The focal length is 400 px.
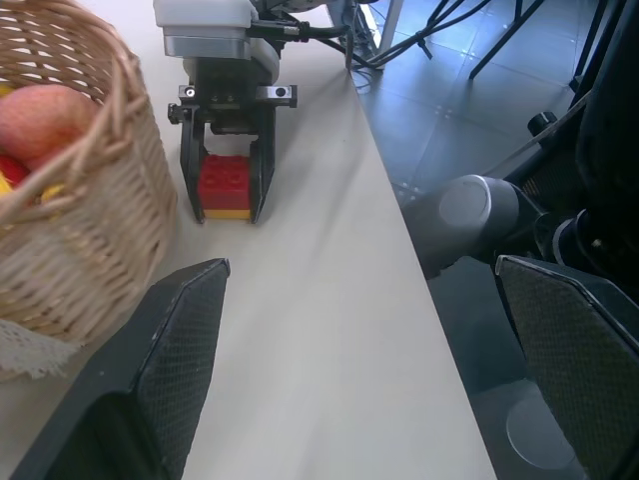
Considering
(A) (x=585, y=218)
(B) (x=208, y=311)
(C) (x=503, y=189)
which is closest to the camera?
(B) (x=208, y=311)

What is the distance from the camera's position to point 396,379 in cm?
22.9

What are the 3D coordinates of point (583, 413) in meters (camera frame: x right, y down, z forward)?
(0.048, 0.031, 0.071)

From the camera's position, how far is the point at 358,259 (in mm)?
268

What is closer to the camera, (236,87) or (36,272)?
(36,272)

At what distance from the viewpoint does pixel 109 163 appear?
169 mm

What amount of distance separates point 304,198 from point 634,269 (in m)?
0.252

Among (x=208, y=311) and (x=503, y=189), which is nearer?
(x=208, y=311)

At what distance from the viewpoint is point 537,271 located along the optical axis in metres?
0.087

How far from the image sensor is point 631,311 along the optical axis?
0.068m

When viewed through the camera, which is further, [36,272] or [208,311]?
[36,272]

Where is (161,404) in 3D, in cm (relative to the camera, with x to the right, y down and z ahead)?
(-2.5, 2.6, 6.2)

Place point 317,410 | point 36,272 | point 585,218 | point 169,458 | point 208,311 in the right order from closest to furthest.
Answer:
point 169,458
point 208,311
point 36,272
point 317,410
point 585,218

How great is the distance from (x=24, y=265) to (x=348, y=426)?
0.561 ft

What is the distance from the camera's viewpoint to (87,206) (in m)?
0.166

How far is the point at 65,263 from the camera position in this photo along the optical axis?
0.170m

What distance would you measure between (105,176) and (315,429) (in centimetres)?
16.3

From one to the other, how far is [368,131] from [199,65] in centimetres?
15.7

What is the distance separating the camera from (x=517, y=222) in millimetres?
422

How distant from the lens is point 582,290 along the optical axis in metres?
0.073

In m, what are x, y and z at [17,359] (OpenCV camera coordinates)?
(-0.148, 0.058, 0.192)

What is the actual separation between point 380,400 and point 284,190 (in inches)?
6.20

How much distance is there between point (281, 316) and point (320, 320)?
0.025 meters
